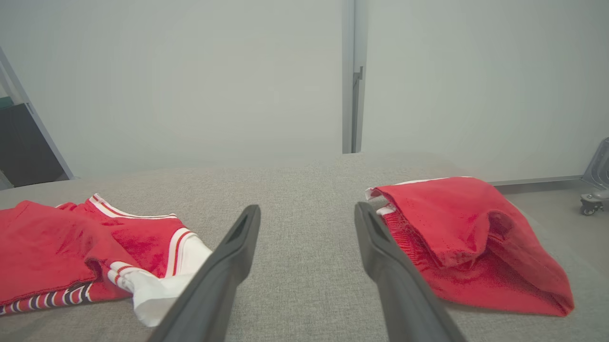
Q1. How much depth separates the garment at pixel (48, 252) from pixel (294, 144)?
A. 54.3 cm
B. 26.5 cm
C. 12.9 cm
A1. A

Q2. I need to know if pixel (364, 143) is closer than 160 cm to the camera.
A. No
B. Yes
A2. B

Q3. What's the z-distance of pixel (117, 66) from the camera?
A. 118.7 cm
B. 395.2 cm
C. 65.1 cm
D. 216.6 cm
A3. C

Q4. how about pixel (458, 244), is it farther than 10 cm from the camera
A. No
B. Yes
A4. B

